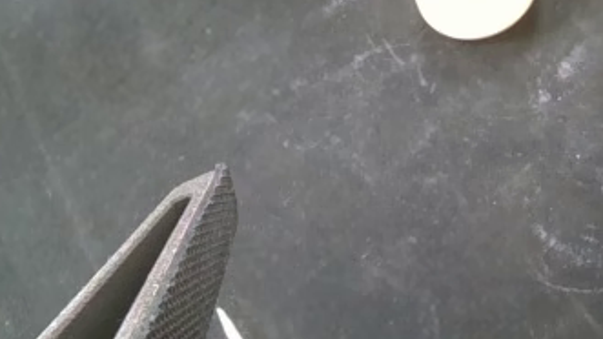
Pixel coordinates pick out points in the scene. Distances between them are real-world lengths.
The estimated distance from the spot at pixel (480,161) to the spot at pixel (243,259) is 11 cm.
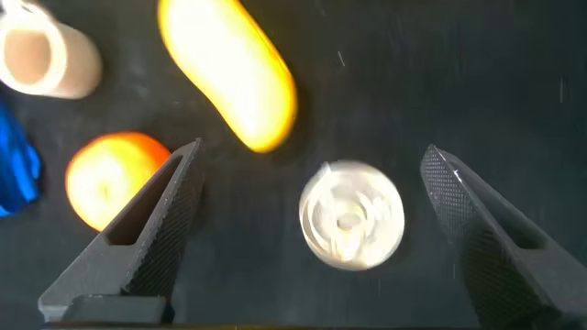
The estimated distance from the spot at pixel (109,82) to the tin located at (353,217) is 22 cm.
